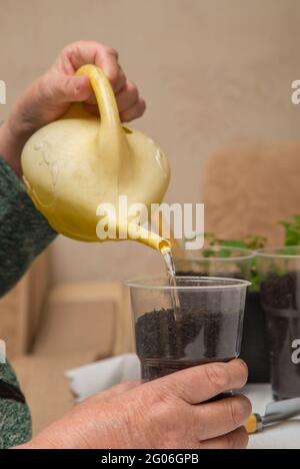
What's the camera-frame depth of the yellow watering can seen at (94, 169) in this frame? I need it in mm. 822
